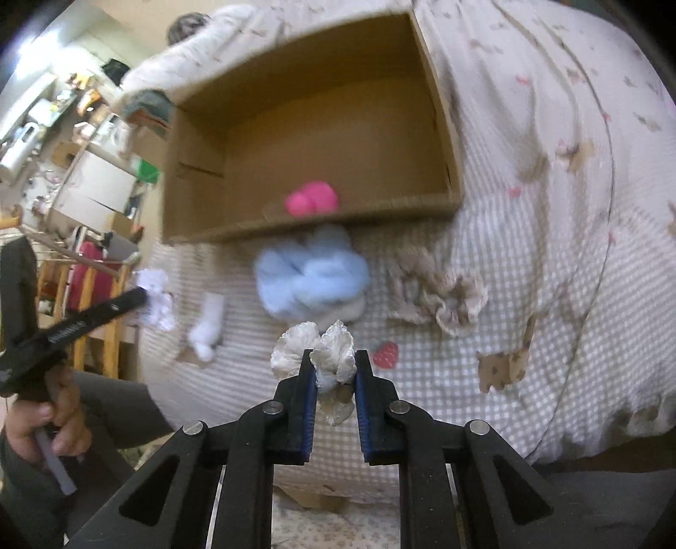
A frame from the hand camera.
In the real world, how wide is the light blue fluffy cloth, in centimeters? Roughly 8.6 cm
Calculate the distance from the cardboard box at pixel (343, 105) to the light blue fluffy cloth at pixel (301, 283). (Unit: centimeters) Roughly 22.6 cm
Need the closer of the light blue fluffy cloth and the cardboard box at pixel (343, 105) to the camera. The light blue fluffy cloth
